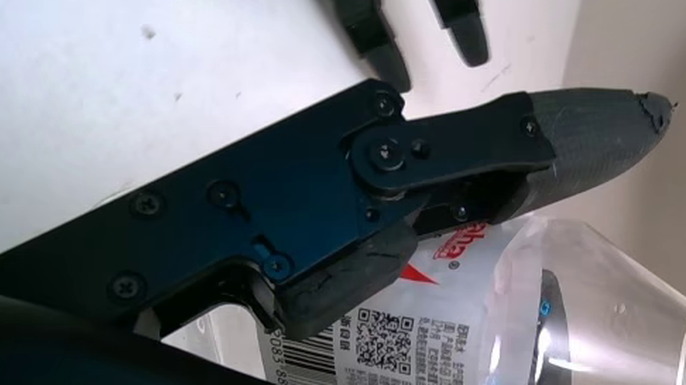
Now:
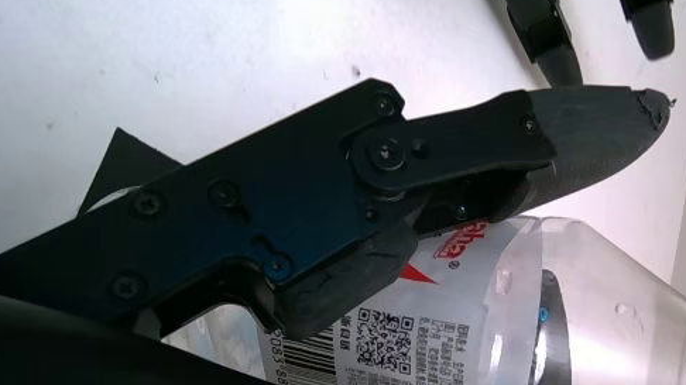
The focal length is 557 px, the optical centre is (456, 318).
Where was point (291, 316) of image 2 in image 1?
on the gripper
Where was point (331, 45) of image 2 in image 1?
[124, 6]
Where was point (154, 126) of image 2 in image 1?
out of view
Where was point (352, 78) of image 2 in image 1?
[149, 43]
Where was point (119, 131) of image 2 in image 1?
out of view
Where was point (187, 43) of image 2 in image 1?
out of view
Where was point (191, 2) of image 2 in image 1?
out of view
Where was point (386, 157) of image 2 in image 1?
on the gripper
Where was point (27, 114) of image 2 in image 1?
out of view
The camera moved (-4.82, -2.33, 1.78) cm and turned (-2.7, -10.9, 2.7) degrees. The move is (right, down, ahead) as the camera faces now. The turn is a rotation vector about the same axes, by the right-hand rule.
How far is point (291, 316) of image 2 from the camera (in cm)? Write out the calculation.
Match in image 1: it moves with the camera, so can't triangulate
Depth ≈ 7.7 cm
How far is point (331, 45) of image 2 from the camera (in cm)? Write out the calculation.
Match in image 1: (124, 6)
Lens distortion: small
Corrected for the turn = (124, 6) rotated by (2.7, 10.9, -2.7) degrees = (235, 14)
Disparity in x = 235 - 331 = -96 px
Pixels from centre = 235 - 456 = -221 px
Depth = (focal length * move right - pixels from centre * move ahead) / disparity = (557 * (-4.82) - (-221) * 1.78) / (-96) = (-2684.74 - (-393.38)) / (-96) = -2291.36 / (-96) = 23.9 cm
